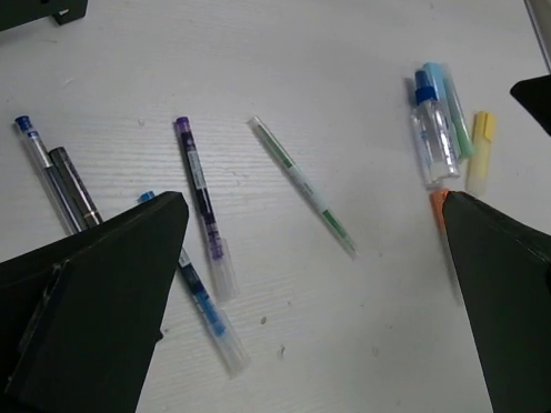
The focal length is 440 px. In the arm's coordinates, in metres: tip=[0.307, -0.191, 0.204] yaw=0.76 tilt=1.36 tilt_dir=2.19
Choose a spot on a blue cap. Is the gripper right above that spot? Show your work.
Blue cap: at (23, 122)
Where the gripper would land: (168, 275)
Gap right in the image ≈ -0.105 m
Gap up in the image ≈ 0.084 m
Image right, in the arm's axes = (cos(yaw), sin(yaw)) = (cos(0.76), sin(0.76)) = (0.725, 0.689)
Image up, in the arm's axes = (-sin(yaw), cos(yaw)) = (-0.689, 0.725)
Move = gap right × image right + gap up × image up = -0.105 × (0.725, 0.689) + 0.084 × (-0.689, 0.725) = (-0.134, -0.011) m
Goal = tip + move = (0.307, -0.191) + (-0.134, -0.011) = (0.173, -0.202) m
Length of the move = √((-0.134)² + (-0.011)²) = 0.134 m
Lined up (within 0.02 m)? 0.134 ≥ 0.02, so no
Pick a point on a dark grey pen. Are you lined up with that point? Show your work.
Dark grey pen: at (76, 185)
Where the gripper would land: (168, 275)
Gap right in the image ≈ -0.068 m
Gap up in the image ≈ 0.049 m
Image right, in the arm's axes = (cos(yaw), sin(yaw)) = (cos(0.76), sin(0.76)) = (0.725, 0.689)
Image up, in the arm's axes = (-sin(yaw), cos(yaw)) = (-0.689, 0.725)
Move = gap right × image right + gap up × image up = -0.068 × (0.725, 0.689) + 0.049 × (-0.689, 0.725) = (-0.083, -0.011) m
Goal = tip + move = (0.307, -0.191) + (-0.083, -0.011) = (0.224, -0.202) m
Length of the move = √((-0.083)² + (-0.011)²) = 0.084 m
Lined up (within 0.02 m)? 0.084 ≥ 0.02, so no
